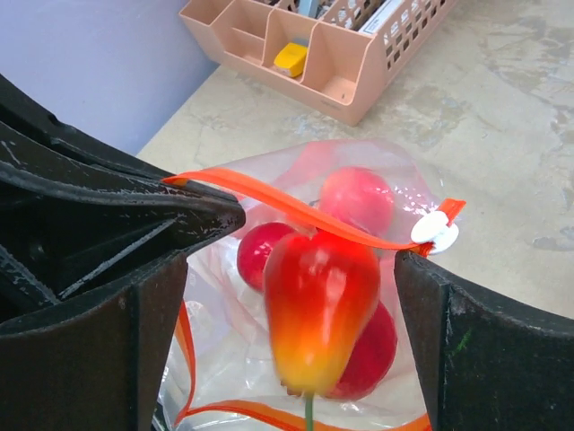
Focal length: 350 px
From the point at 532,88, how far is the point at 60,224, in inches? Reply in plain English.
The actual distance between the point at 532,88 and the point at 60,224 is close to 18.8 in.

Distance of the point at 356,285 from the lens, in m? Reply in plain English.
The depth of the point at 356,285 is 0.162 m.

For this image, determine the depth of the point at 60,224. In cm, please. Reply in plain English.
In camera coordinates, the point at 60,224 has a depth of 11.1 cm.

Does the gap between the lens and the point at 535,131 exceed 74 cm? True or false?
False

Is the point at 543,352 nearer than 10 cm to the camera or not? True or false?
True

